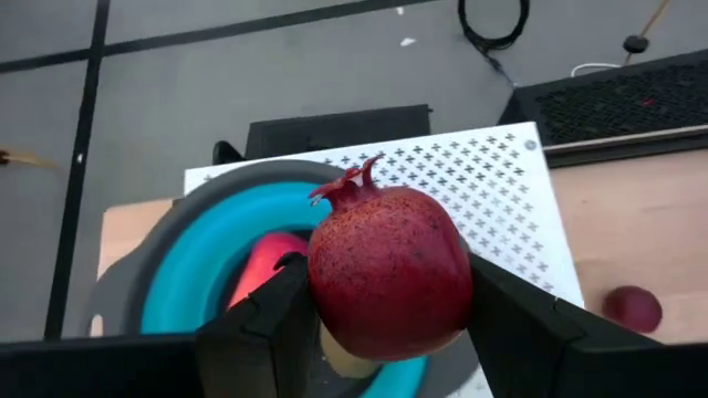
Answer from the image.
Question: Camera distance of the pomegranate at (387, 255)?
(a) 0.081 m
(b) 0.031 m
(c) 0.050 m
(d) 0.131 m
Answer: (a) 0.081 m

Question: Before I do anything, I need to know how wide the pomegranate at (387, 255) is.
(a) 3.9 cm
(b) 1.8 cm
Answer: (a) 3.9 cm

